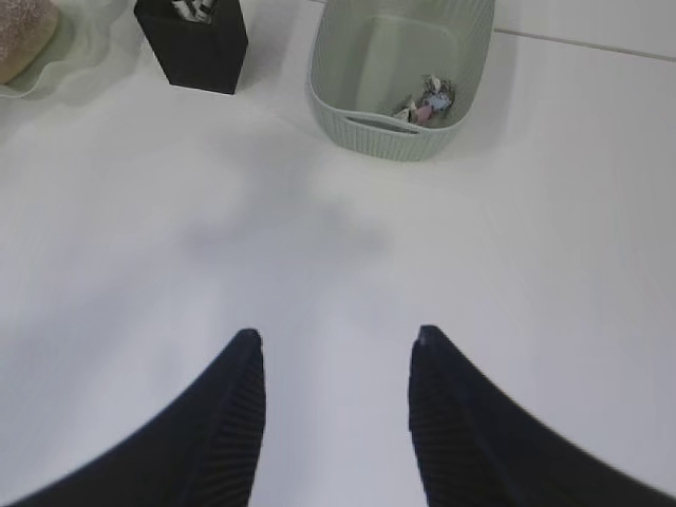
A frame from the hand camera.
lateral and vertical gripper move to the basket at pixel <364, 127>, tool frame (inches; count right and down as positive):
(1.3, 1.3)
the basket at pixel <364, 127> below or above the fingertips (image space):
above
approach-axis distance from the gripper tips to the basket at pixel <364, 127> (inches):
14.1
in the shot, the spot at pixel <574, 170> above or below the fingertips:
above
